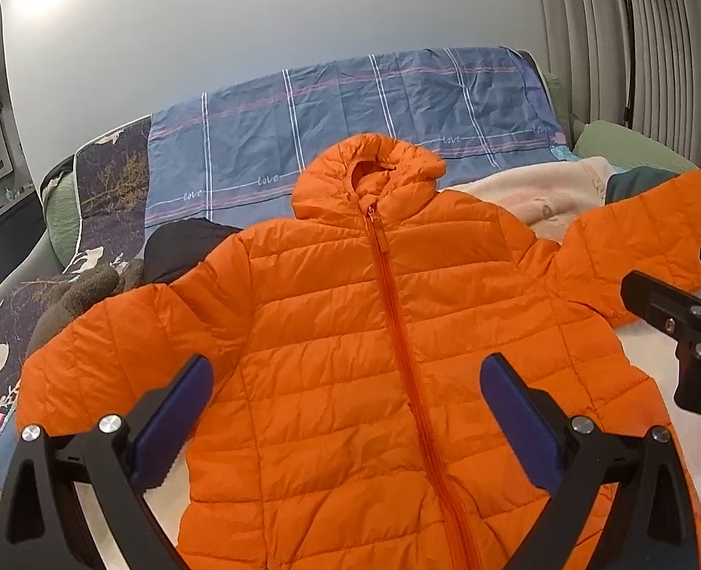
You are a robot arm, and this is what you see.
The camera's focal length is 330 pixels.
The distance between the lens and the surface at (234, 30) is 881 mm.
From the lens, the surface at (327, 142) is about 942 mm away.
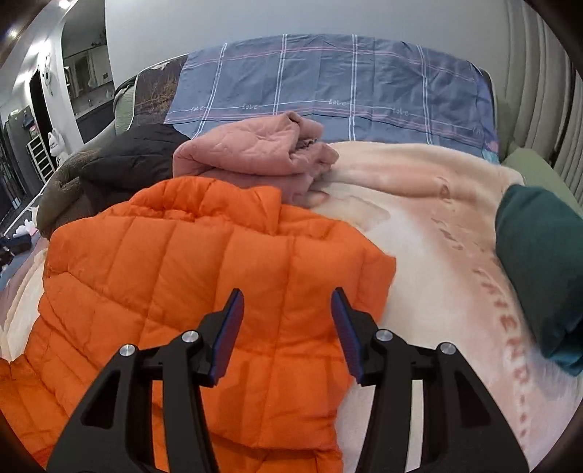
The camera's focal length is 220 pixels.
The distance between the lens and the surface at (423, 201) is 397 mm.
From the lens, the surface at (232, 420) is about 104 mm away.
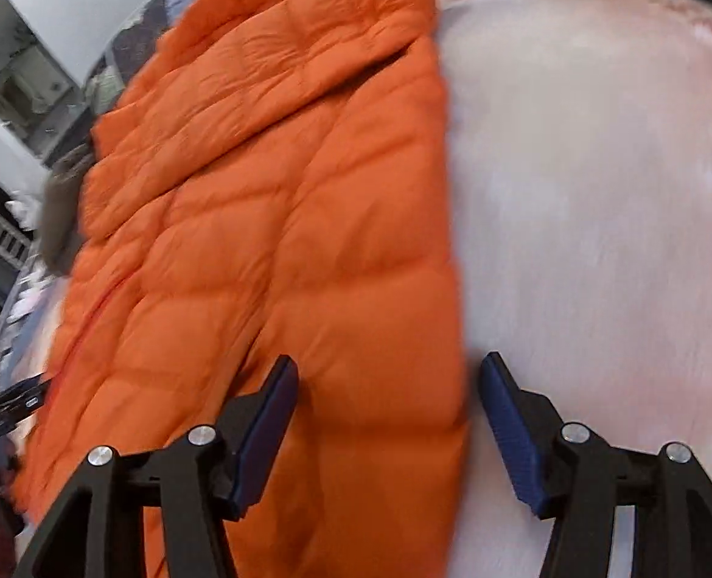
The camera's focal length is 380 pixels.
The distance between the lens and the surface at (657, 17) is 134 mm.
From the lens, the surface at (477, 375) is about 116 mm away.
